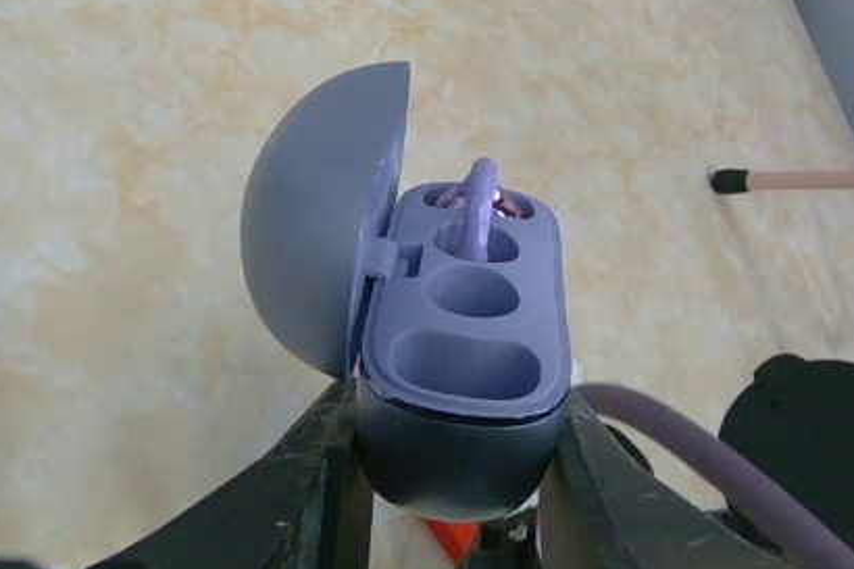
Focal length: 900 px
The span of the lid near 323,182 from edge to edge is 1.9 centimeters.
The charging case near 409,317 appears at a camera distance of 11.6 centimeters.
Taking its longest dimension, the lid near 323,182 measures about 4.0 centimeters.
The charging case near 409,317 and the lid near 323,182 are 2.1 centimeters apart.
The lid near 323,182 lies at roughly 11.8 centimeters from the camera.
